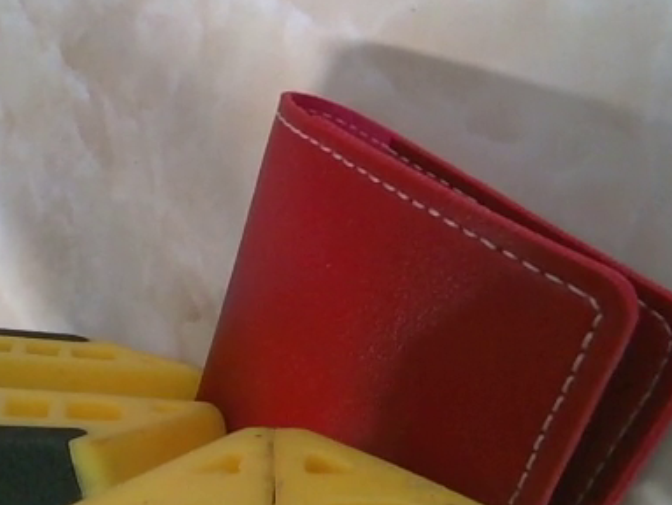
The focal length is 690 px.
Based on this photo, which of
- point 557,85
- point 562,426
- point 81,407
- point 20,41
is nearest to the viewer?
point 562,426

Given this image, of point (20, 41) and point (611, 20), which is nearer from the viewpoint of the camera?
point (611, 20)

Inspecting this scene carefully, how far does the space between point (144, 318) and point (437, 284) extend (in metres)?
0.11

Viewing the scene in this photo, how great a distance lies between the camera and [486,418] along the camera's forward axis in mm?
91

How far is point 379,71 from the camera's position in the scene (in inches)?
4.97

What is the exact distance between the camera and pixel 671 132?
0.312 feet

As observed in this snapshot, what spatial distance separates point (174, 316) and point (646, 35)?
12.4cm

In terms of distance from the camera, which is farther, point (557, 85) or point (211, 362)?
point (211, 362)

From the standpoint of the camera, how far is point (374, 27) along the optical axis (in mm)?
126

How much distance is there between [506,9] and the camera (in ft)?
0.36

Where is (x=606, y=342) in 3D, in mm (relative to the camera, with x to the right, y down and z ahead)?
(30, 10, 80)

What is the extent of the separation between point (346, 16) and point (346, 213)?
0.05m

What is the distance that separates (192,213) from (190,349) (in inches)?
1.34

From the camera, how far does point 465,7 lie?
114 millimetres

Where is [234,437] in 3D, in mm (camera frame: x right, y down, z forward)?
(-13, 23, 88)

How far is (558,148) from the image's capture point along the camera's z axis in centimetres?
10.5

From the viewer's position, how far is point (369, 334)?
0.10 metres

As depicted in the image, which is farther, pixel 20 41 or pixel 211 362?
pixel 20 41

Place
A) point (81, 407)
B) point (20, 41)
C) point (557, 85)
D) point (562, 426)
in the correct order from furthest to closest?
point (20, 41), point (81, 407), point (557, 85), point (562, 426)

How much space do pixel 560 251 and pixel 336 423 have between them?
4.8cm

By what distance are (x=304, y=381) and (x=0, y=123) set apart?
18.9cm

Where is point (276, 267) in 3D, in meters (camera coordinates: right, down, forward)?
(-0.011, 0.002, 0.121)

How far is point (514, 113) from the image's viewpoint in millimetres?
109
